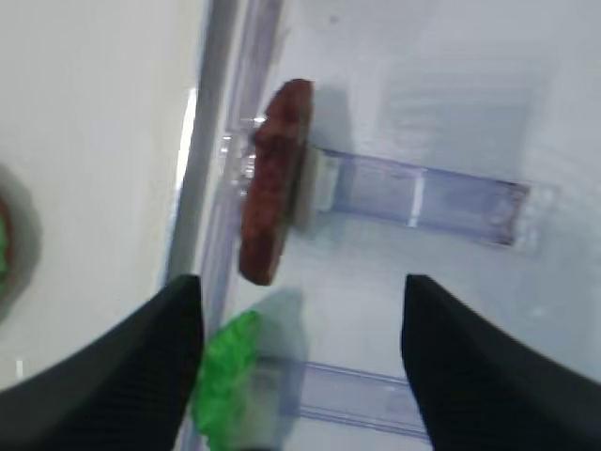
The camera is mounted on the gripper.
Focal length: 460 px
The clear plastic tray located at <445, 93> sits 0.245 m from the camera.
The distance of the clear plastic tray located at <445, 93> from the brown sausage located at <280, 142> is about 0.124 m.
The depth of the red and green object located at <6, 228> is 0.258 m.
